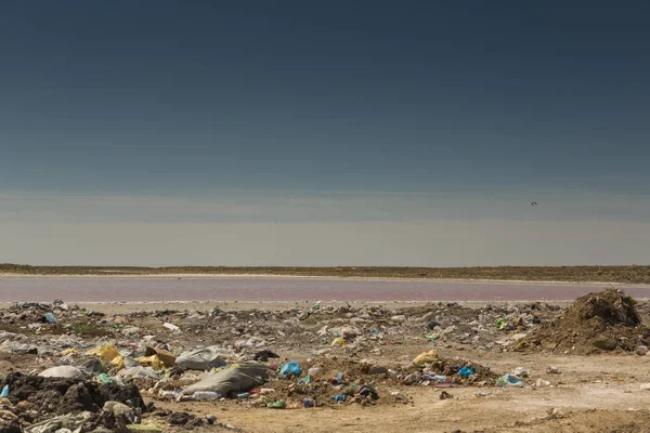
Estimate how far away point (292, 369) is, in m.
10.44
